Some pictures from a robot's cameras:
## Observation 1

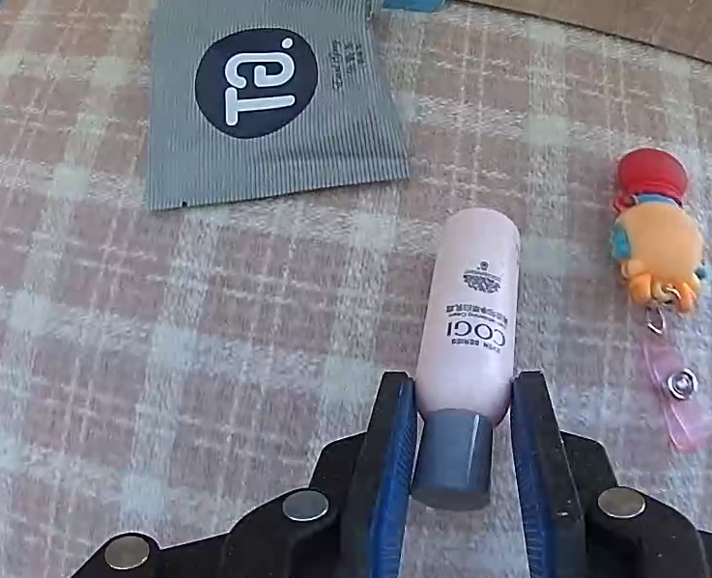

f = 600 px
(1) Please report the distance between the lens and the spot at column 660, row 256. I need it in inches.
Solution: 4.5
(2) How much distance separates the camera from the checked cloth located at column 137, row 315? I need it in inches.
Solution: 4.8
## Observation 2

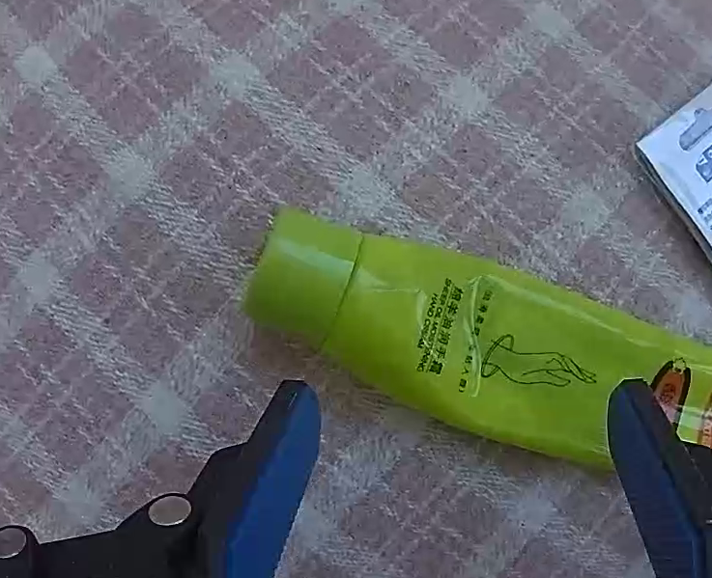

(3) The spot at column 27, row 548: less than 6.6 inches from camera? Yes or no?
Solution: yes
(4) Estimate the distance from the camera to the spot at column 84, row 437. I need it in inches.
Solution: 5.2
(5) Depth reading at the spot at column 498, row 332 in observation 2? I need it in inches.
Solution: 5.0
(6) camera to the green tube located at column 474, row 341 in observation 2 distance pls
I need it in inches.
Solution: 4.9
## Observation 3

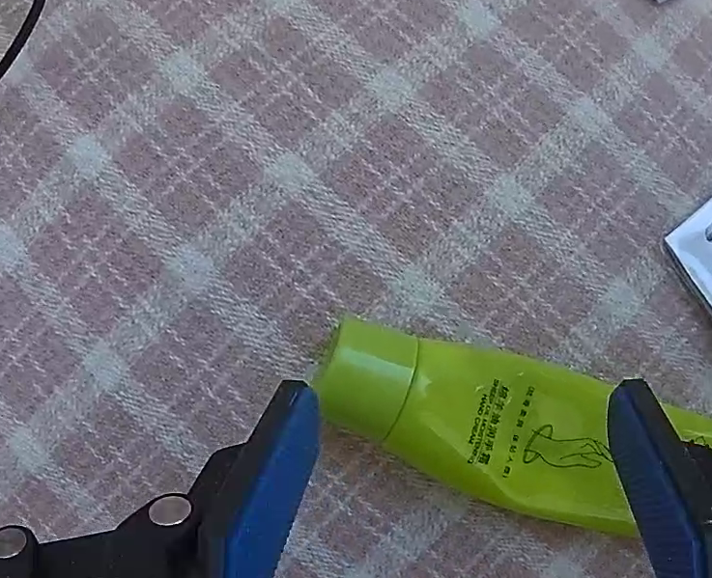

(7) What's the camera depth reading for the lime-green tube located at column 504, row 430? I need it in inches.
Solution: 5.3
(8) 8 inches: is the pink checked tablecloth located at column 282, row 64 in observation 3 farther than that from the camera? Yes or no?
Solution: no
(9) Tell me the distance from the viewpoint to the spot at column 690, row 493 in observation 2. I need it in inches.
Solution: 2.8
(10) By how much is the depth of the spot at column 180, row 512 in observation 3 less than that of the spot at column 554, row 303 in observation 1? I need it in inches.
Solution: 1.6
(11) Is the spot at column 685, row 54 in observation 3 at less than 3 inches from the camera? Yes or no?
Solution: no
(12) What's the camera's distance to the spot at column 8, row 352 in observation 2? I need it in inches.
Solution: 5.2
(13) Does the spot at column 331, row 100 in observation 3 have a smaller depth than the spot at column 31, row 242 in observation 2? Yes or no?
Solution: no
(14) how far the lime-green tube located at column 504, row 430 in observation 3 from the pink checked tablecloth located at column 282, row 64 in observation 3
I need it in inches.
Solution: 4.4
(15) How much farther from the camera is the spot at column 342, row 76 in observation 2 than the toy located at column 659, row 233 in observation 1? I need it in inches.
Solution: 1.1
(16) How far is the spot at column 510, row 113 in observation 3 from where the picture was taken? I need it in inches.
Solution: 6.2
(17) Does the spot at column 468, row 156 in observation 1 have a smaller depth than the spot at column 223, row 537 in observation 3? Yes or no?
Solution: no
